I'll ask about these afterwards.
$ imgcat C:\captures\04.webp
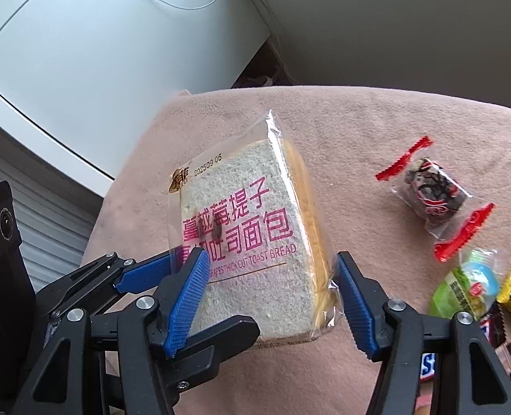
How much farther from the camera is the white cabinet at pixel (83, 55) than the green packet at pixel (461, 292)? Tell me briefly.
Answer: Around 20.0 centimetres, I think.
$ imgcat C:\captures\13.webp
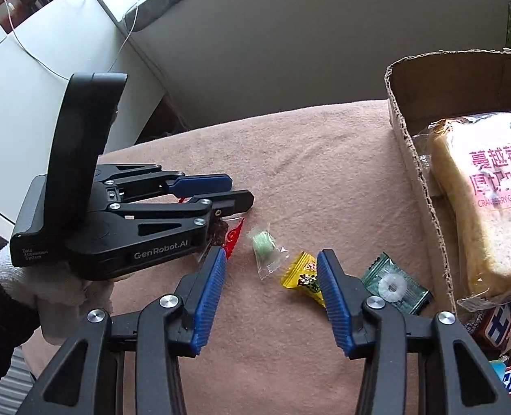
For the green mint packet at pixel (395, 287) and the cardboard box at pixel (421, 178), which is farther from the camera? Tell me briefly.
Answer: The green mint packet is farther.
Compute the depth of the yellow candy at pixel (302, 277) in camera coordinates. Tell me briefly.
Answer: The depth is 15.6 centimetres.
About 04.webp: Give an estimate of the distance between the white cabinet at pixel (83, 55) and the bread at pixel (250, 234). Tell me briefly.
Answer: Approximately 46.0 centimetres.
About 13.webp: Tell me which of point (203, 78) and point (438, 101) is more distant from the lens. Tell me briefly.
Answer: Point (203, 78), I'd say.
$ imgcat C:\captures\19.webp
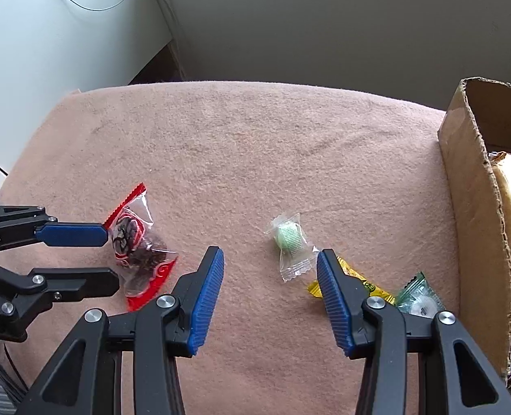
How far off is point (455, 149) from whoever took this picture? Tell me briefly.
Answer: About 12.6 centimetres from the camera.
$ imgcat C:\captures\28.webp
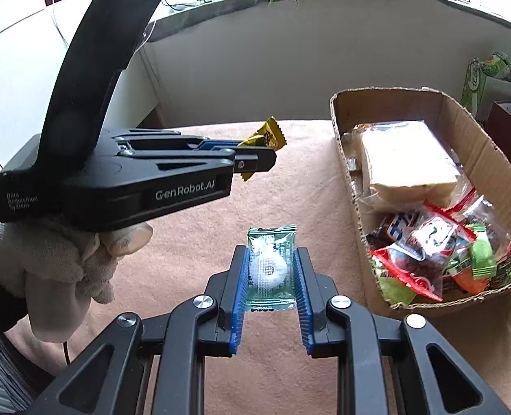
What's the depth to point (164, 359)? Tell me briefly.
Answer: It's roughly 5.4 centimetres from the lens.
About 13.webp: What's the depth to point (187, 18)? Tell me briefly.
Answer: Depth: 51.3 centimetres.
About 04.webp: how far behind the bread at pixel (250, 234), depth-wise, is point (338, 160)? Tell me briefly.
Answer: Approximately 9.5 centimetres.
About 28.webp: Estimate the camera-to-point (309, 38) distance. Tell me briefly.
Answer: 58.5 centimetres, roughly.
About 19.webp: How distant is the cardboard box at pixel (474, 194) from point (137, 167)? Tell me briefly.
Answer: Roughly 25.8 centimetres.
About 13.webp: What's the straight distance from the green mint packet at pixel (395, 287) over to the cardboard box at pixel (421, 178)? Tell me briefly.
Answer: Roughly 7.1 centimetres in a straight line.
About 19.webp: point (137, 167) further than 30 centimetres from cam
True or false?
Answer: False
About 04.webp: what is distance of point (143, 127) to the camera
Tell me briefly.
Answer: Close to 45.6 centimetres.
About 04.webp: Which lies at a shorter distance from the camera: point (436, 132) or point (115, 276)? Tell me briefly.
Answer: Point (115, 276) sits closer.
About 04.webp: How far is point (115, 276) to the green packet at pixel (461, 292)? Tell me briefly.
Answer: About 21.7 centimetres apart.
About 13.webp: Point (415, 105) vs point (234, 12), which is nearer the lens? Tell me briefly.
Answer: I'd say point (415, 105).
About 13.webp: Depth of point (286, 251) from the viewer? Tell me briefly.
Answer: Looks like 17.3 centimetres.
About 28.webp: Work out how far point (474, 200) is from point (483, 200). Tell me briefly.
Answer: About 0.9 centimetres.
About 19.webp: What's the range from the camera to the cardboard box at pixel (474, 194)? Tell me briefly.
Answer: That's 9.9 centimetres.
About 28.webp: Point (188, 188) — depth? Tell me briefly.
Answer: Its depth is about 11.0 centimetres.
